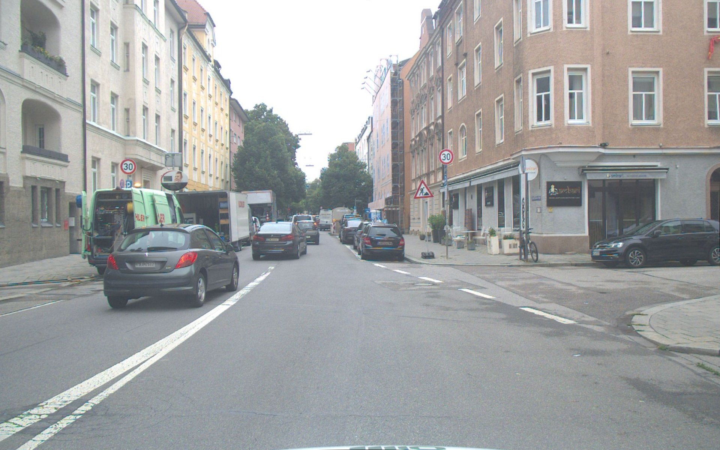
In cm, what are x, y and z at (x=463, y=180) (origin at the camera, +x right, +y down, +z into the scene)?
(580, -231, 3590)

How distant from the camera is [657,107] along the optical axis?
23.6 meters

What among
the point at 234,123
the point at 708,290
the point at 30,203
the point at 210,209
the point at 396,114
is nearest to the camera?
the point at 708,290

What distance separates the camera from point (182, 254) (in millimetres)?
10579

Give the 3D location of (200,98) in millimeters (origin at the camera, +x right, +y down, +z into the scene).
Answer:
(-15175, -10753, 55476)

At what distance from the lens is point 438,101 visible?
43259mm

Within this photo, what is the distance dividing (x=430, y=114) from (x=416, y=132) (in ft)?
20.1

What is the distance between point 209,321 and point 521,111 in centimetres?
1849

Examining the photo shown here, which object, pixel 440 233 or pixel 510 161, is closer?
pixel 510 161

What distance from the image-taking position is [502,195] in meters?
29.1

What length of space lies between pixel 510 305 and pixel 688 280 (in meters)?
6.13

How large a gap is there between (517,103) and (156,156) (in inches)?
938

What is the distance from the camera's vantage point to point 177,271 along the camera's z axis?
1051cm

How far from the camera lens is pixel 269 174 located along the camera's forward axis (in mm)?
67652

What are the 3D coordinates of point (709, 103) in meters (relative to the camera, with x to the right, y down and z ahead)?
(13.44, -4.39, 23.70)

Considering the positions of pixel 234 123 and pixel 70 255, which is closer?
pixel 70 255

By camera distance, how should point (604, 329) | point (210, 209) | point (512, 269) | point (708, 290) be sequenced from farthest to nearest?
point (210, 209)
point (512, 269)
point (708, 290)
point (604, 329)

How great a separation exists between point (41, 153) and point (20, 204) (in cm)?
231

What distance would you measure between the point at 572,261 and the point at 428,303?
10.7m

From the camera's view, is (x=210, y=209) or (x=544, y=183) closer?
(x=544, y=183)

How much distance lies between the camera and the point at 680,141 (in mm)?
23542

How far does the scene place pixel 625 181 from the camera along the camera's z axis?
2753cm

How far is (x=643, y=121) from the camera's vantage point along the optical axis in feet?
77.5
